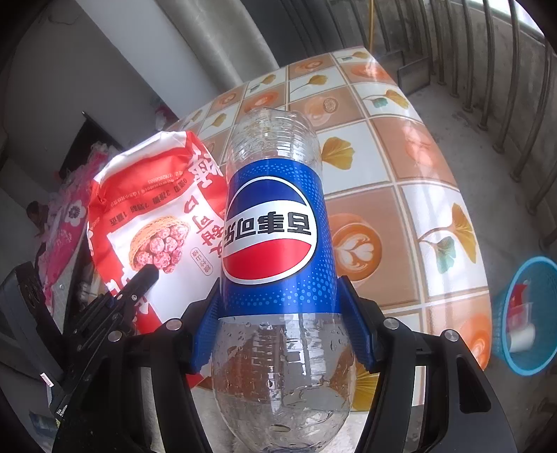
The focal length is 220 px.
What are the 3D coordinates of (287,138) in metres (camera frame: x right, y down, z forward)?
(0.005, -0.048, 0.112)

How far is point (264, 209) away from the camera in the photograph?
0.291 feet

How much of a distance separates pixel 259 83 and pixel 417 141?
0.347m

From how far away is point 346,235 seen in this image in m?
0.146

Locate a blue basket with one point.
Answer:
(526, 314)

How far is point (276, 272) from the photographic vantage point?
0.076 meters

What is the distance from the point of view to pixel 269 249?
80mm

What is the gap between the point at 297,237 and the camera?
84mm

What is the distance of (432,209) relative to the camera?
0.126 metres

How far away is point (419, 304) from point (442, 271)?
2.7 cm

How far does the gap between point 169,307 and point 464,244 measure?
0.797 feet

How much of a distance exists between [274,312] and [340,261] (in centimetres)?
8.2

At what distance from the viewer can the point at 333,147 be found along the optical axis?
194 mm

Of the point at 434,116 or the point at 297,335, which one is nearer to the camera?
the point at 297,335

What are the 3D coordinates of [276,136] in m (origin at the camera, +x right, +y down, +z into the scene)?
(-0.002, -0.049, 0.111)

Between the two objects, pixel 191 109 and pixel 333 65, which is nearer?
pixel 333 65

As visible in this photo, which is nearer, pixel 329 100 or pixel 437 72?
pixel 329 100

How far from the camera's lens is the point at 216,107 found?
0.407 m
